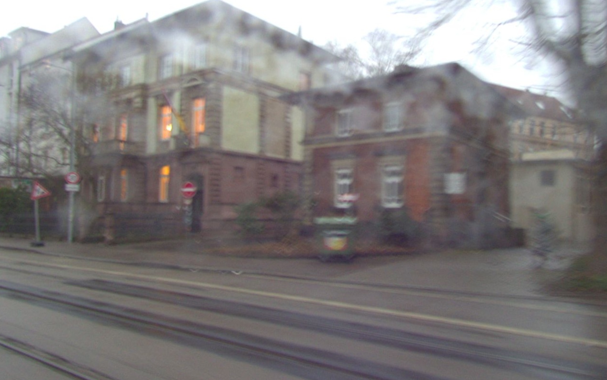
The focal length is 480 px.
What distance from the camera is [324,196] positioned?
23064 mm

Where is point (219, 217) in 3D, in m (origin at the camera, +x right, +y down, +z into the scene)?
(-4.74, 1.52, 27.46)

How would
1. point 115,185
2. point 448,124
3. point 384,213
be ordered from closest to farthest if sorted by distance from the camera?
point 384,213 → point 448,124 → point 115,185

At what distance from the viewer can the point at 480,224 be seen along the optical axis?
1851cm

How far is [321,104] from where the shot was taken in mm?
23417

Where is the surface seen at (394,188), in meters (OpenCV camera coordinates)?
(4.02, -0.09, 20.94)

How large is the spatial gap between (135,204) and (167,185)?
2.43m

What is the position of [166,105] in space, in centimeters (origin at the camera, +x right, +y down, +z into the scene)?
(-865, -520, 3071)

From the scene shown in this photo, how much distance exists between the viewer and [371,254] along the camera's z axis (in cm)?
1644

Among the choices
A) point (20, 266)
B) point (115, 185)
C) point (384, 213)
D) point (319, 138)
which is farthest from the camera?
point (115, 185)

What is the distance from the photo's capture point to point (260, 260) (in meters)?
16.3

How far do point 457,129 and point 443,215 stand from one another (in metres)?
3.73

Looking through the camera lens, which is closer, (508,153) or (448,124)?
(448,124)

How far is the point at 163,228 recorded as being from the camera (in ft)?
97.8

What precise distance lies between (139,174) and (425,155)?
19.4 m

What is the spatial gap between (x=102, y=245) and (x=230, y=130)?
9.37 metres

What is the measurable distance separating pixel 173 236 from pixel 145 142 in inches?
275

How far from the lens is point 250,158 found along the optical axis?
29.6 metres

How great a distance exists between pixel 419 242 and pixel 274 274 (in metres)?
6.87

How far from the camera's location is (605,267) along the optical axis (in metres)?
9.91

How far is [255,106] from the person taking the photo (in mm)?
30111

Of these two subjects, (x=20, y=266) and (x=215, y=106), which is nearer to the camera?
(x=20, y=266)
